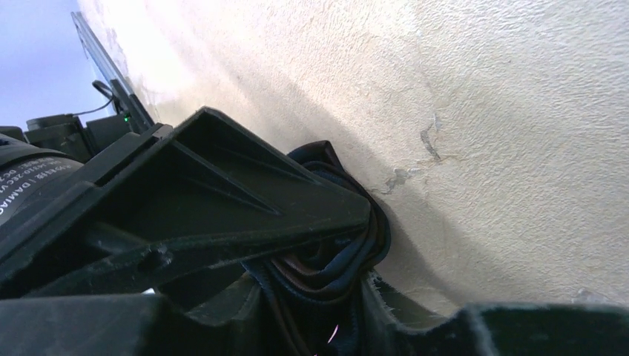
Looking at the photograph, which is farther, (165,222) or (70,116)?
(70,116)

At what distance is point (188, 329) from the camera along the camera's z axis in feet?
0.130

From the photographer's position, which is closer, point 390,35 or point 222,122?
point 390,35

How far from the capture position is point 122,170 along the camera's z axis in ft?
0.383

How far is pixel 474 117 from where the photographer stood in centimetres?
9.5

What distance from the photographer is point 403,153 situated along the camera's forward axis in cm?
12.2

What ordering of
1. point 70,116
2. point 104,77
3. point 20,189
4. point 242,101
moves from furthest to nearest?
point 104,77
point 70,116
point 242,101
point 20,189

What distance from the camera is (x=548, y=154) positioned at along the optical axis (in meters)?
0.084

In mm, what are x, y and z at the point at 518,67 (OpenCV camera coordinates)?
(51, -29, 82)

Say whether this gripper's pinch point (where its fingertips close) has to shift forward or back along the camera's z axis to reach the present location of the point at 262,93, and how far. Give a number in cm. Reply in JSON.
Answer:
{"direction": "forward", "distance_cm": 3.9}

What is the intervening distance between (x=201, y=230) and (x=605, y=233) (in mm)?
116

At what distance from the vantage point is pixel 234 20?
0.590 feet

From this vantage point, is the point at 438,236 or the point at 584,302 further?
the point at 438,236

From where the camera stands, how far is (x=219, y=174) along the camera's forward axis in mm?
117

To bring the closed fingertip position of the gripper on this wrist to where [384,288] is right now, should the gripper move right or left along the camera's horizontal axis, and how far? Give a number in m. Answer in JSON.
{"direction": "right", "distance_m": 0.022}

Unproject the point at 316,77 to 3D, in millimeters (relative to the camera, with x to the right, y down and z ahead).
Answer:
(-2, -47, 144)

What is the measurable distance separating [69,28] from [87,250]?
0.730 metres

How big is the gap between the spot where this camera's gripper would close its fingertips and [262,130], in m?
0.095

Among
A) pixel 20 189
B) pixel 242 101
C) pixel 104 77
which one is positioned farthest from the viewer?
pixel 104 77

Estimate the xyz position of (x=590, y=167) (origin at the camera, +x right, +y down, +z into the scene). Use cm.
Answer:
(6.6, -0.3, 7.8)

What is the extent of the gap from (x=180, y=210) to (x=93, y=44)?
0.620m

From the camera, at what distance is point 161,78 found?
0.335 metres

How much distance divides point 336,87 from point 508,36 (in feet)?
0.228

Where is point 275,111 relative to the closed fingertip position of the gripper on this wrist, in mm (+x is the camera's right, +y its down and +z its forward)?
(-23, -76, 36)

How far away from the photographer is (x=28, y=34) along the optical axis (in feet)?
1.900

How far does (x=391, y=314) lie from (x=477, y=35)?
0.250 ft
